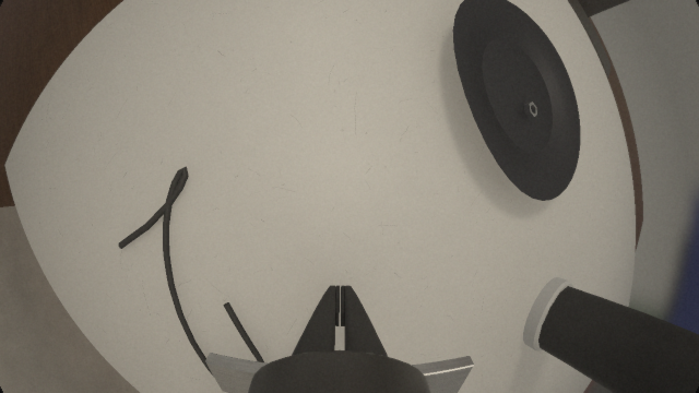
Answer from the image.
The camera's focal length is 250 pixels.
Seen from the camera, the plate at 509,81 lies at a depth of 6.7 in.
The z-distance from the camera to the nut at 532,108 is 6.8 in.
The image puts point 306,197 at a depth of 5.3 in.
As for point 535,356 and point 475,341, the farther away is point 535,356.
The distance from the camera to point 104,192 is 4.0 in.
The image puts point 449,218 at a depth of 6.3 in.
